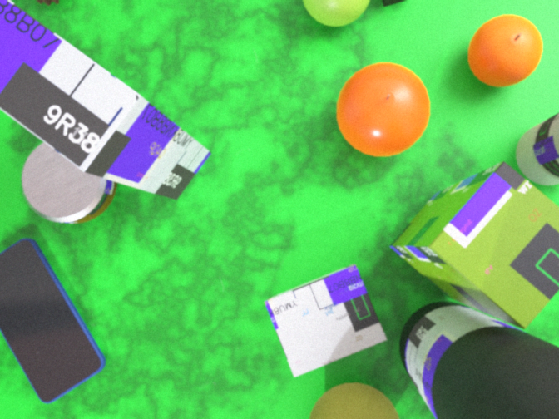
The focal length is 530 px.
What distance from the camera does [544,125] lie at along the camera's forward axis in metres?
0.449

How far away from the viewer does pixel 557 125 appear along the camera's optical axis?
41.4 cm

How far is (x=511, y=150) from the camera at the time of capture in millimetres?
505

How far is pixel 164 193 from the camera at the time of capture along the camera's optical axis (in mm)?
483

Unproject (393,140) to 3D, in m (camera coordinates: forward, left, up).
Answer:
(0.452, -0.098, 0.059)

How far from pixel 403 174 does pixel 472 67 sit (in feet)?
0.386

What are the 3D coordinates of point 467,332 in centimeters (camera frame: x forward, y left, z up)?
(34.7, -12.6, -8.2)

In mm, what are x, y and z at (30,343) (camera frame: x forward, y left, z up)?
(525, 246, -132)

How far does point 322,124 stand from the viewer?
0.522 m

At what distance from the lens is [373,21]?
1.722ft

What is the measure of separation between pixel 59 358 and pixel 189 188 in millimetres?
210

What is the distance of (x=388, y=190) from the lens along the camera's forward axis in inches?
20.17

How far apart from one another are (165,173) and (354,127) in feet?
0.552

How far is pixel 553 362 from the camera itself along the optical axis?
0.854 feet

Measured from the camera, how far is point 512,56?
0.455 metres

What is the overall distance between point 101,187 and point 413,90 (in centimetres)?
30.1
